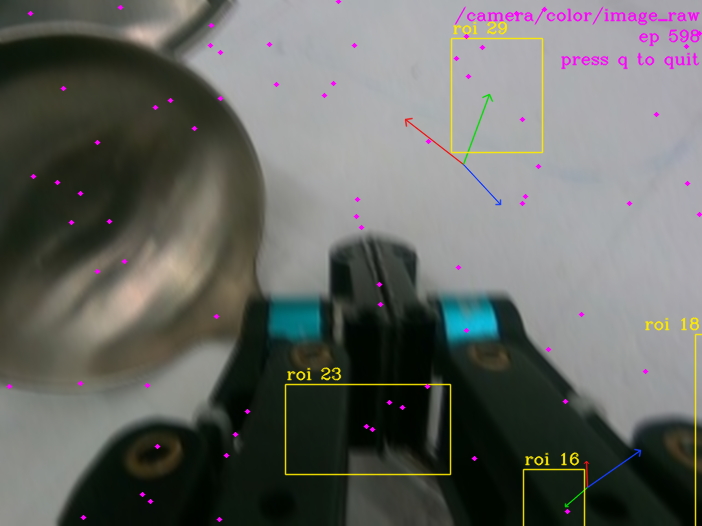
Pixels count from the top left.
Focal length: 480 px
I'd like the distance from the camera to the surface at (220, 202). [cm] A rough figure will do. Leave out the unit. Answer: 11
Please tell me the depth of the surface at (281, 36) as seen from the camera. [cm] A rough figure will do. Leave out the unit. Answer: 16
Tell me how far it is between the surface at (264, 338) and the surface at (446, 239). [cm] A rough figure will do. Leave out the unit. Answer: 6
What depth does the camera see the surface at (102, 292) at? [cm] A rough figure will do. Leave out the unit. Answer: 10
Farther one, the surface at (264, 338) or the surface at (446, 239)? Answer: surface at (446, 239)
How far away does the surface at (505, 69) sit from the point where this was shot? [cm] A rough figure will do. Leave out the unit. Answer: 15
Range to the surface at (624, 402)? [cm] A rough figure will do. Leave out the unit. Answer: 10
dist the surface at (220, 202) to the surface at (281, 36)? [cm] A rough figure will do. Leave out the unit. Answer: 8
